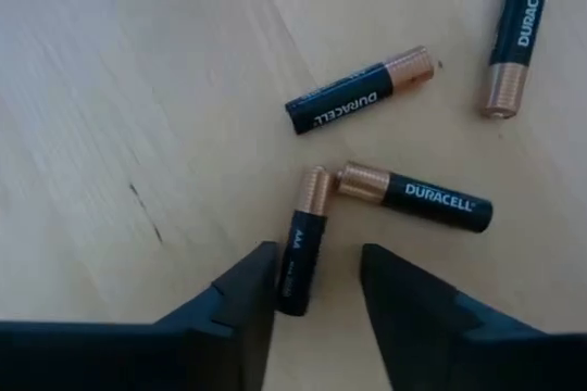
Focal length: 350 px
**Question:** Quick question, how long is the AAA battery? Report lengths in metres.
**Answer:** 0.043 m.

